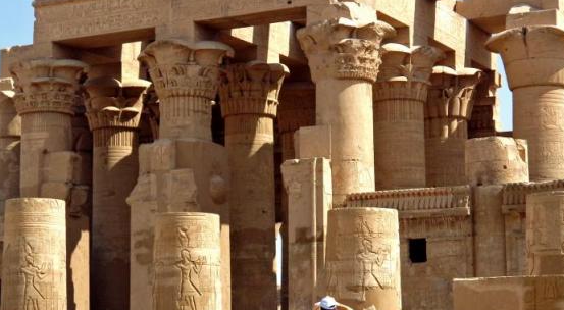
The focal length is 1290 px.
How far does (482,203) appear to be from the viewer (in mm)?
19387

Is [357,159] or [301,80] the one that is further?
[301,80]

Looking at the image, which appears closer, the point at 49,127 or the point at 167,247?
the point at 167,247

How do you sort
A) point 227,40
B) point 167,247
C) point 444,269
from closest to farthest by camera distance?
point 167,247 < point 444,269 < point 227,40

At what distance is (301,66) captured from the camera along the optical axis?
27761 mm

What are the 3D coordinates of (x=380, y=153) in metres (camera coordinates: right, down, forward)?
(1.81, -0.03, 23.65)

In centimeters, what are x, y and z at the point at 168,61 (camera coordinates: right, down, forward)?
(-198, -163, 2260)

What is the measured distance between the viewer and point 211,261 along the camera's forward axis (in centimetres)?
1637

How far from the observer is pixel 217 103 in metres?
30.3

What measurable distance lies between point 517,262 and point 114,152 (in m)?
10.4

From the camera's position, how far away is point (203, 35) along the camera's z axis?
23.1 meters

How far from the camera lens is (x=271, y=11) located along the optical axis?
22130 millimetres

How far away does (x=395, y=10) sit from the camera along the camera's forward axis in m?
23.1

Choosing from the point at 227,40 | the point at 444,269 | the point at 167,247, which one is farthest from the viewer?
the point at 227,40

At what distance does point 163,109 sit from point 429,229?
18.1ft

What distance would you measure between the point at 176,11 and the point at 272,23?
8.42 ft

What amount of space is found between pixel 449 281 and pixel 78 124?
12.1 m

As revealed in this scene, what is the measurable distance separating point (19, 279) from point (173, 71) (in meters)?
4.99

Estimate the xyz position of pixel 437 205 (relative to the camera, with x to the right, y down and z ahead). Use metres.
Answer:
(2.37, 0.77, 19.80)

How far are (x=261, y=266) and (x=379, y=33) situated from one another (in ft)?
17.5

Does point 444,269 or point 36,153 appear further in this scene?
point 36,153

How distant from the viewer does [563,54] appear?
22067mm

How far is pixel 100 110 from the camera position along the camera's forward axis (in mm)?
26645
